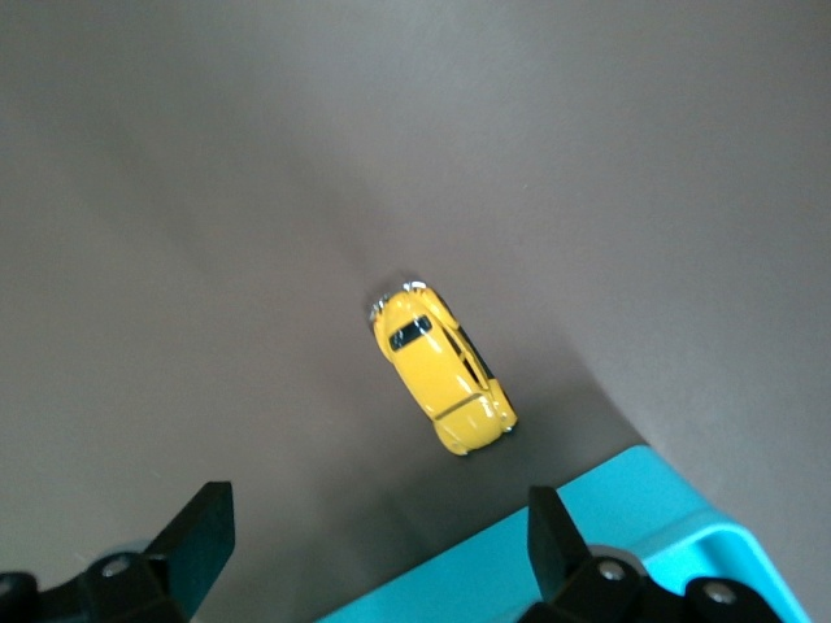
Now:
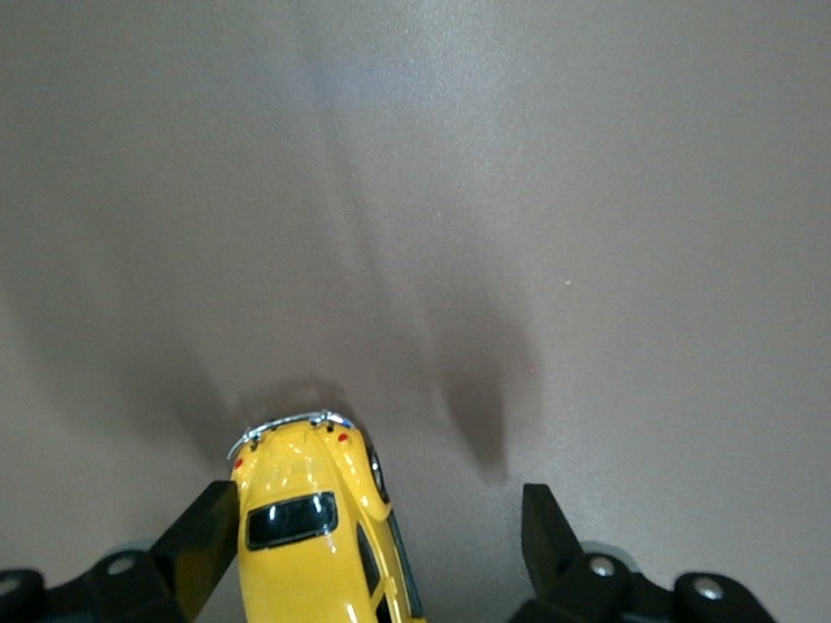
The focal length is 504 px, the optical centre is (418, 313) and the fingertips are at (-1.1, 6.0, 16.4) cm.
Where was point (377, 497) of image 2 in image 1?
[450, 318]
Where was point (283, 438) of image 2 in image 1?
[393, 300]
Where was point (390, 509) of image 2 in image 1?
[459, 324]
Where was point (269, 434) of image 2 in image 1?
[386, 303]
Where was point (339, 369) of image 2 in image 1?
[408, 260]
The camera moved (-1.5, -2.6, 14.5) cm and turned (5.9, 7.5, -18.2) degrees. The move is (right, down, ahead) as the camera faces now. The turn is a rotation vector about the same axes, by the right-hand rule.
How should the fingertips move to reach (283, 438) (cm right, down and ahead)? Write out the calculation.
Same point in image 1: (393, 300)
Lens distortion: small
Corrected for the turn = (393, 300) rotated by (-5.9, -7.5, 18.2) degrees = (324, 334)
Parallax in y = 334 - 438 = -104 px
Pixels from centre = 334 - 313 = 21 px
Depth = (focal length · move down - pixels from centre · move ahead) / parallax = (504 · (-2.6) - 21 · 14.5) / (-104) = (-1310.4 - 304.5) / (-104) = -1614.9 / (-104) = 15.5 cm
Right of the camera = (x - centre x) · depth / focal length = (283 - 418) · 15.5 / 504 = -4.2 cm
Down from the camera = (y - centre y) · depth / focal length = (438 - 313) · 15.5 / 504 = 3.8 cm
Offset = (right, down, depth) - fingertips = (-4.2, 3.8, 15.5) - (-1.1, 6.0, 16.4) = (-3.1, -2.2, -0.9) cm
Would the fingertips close on that exact spot? no
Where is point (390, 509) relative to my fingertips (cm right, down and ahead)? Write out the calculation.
Same point in image 1: (459, 324)
Lens distortion: small
Corrected for the turn = (459, 324) rotated by (-5.9, -7.5, 18.2) degrees = (380, 377)
Parallax in y = 377 - 509 = -132 px
Pixels from centre = 377 - 313 = 64 px
Depth = (focal length · move down - pixels from centre · move ahead) / parallax = (504 · (-2.6) - 64 · 14.5) / (-132) = (-1310.4 - 928) / (-132) = -2238.4 / (-132) = 17.0 cm
Right of the camera = (x - centre x) · depth / focal length = (390 - 418) · 17.0 / 504 = -0.9 cm
Down from the camera = (y - centre y) · depth / focal length = (509 - 313) · 17.0 / 504 = 6.6 cm
Offset = (right, down, depth) - fingertips = (-0.9, 6.6, 17.0) - (-1.1, 6.0, 16.4) = (0.2, 0.6, 0.6) cm
Would the fingertips close on that exact spot? maybe
